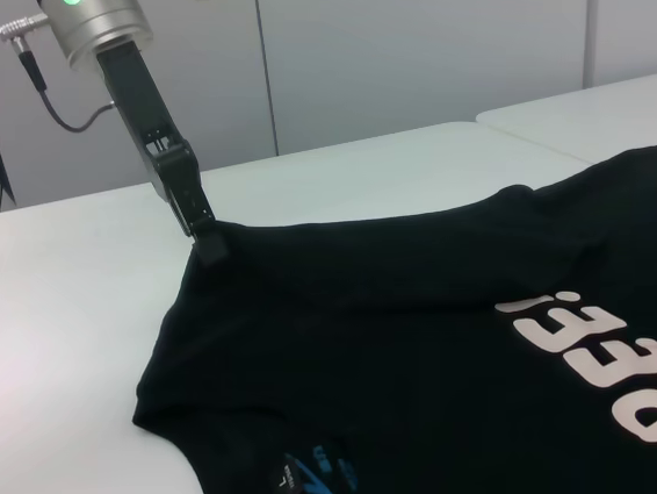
Input: What depth does the camera see the spot at (354, 271) at? A rough figure will do. Don't use digits.
Output: Forty-eight centimetres.
Input: ok so the spot at (385, 450) and the spot at (442, 177), which one is further away from the camera in this shot
Output: The spot at (442, 177).
Input: Depth to the spot at (312, 183), please. A rough figure will do. Don't use digits.
Output: Sixty-seven centimetres.
Input: Assess if the spot at (630, 164) is at a larger distance from the camera than the spot at (317, 392).
Output: Yes.
Input: What distance is the spot at (396, 57) from the camera at? A rough figure will do. Don't use digits.
Output: Eighty-seven centimetres.
Input: how far between the spot at (317, 392) and the spot at (385, 450)
A rough figure will do. Don't use digits.
Output: Six centimetres.
Input: how far the spot at (354, 271) from the spot at (312, 183)
A rough figure will do. Don't use digits.
Output: Twenty-one centimetres.
Input: The spot at (396, 57) and the spot at (630, 164): distance? A rough figure will do. Don't use digits.
Output: Thirty-five centimetres.
